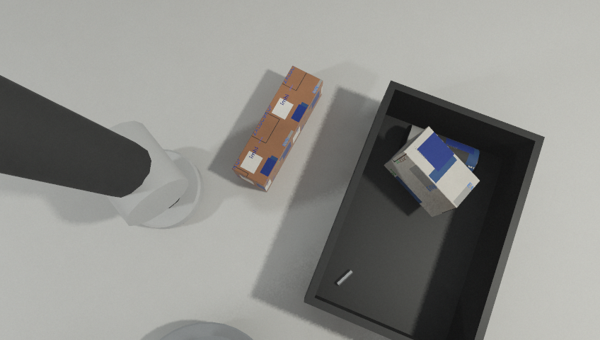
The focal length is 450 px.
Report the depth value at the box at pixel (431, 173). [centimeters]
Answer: 69 cm.
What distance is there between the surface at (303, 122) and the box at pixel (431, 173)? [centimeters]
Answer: About 25 cm apart.
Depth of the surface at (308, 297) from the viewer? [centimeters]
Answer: Roughly 66 cm from the viewpoint.
